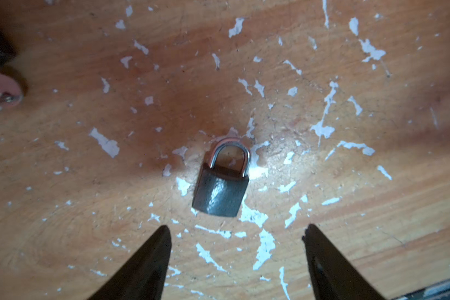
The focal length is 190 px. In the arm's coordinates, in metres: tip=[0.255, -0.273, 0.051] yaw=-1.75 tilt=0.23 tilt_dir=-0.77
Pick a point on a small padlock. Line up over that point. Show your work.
Small padlock: at (222, 182)
Spot straight below the gripper: (229, 199)
Gap right in the image ≈ -0.004 m
Gap up in the image ≈ 0.012 m
Image right, in the arm's axes = (cos(yaw), sin(yaw)) = (cos(-1.75), sin(-1.75)) = (-0.178, -0.984)
Image up, in the arm's axes = (-sin(yaw), cos(yaw)) = (0.984, -0.178)
Move = gap right * image right + gap up * image up = -0.004 * (-0.178, -0.984) + 0.012 * (0.984, -0.178) = (0.013, 0.002) m
New position = tip + move = (0.255, -0.273) + (0.013, 0.002) = (0.268, -0.271) m
Distance to move = sqrt(0.013^2 + 0.002^2) = 0.013 m
Lined up to begin with (within 0.02 m)? 0.013 < 0.02, so yes
